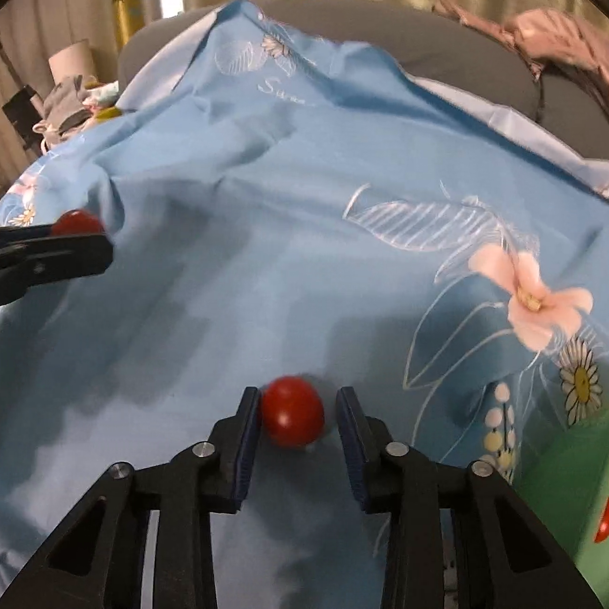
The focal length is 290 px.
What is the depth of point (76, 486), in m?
0.10
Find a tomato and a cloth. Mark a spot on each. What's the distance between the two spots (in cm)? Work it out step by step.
Tomato: at (291, 402), depth ≈ 10.5 cm
Cloth: at (301, 210), depth ≈ 16.4 cm
Gap across the image ≈ 9.7 cm
Depth gap = 16.4 - 10.5 = 5.9 cm
Distance = √(gap across the image² + depth gap²) = √(9.7² + 5.9²) = 11.4 cm
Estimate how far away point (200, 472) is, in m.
0.07
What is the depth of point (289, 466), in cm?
11.2
